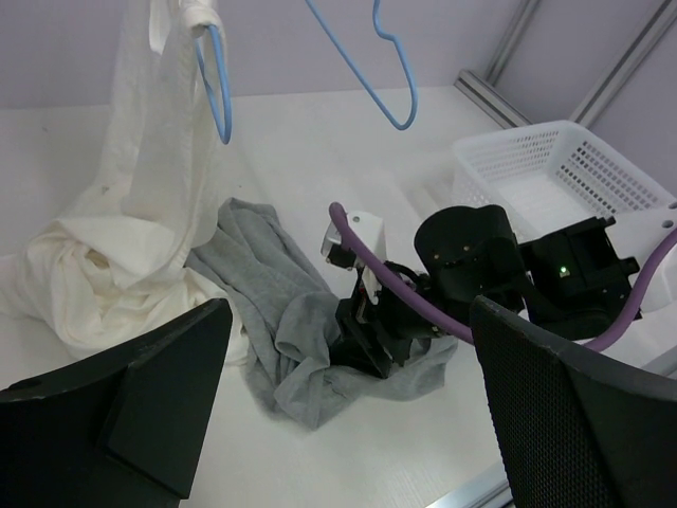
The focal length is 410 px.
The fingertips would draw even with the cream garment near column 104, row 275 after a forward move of 14.2cm.
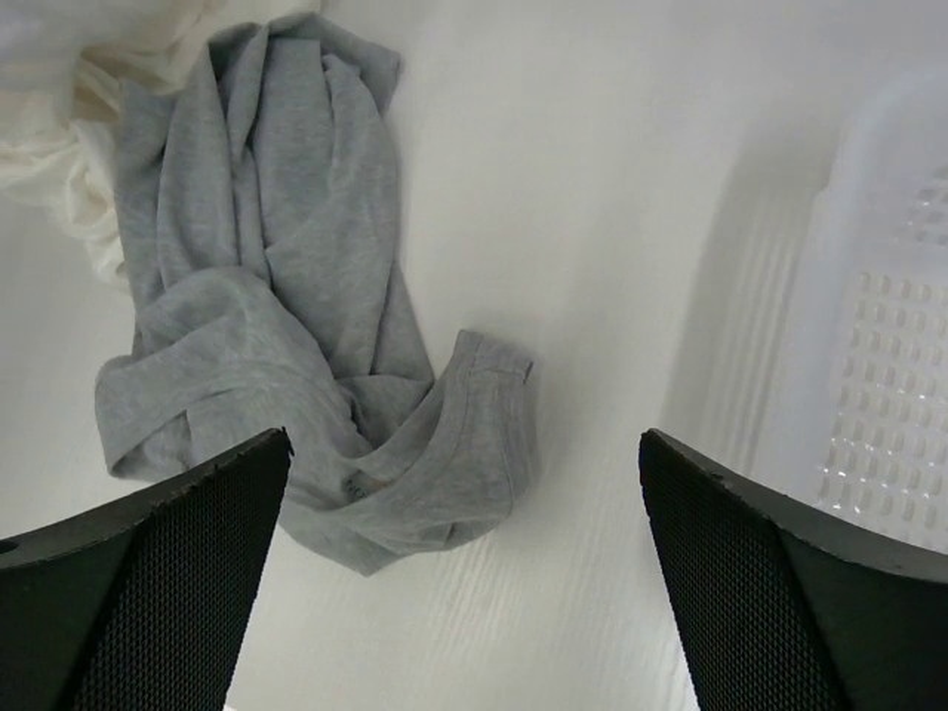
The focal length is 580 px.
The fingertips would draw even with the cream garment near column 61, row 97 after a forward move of 25.4cm.
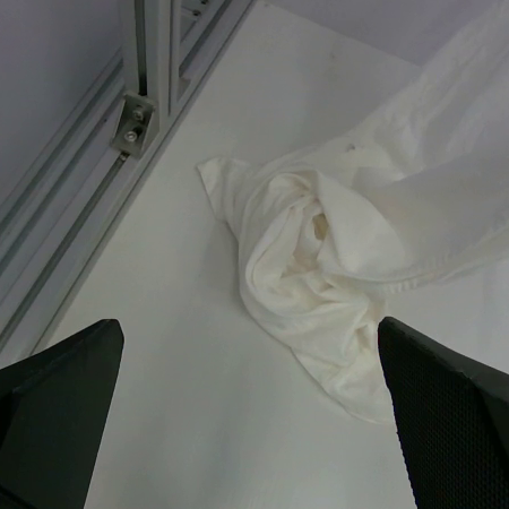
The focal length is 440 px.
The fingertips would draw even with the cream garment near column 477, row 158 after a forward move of 13.6cm.
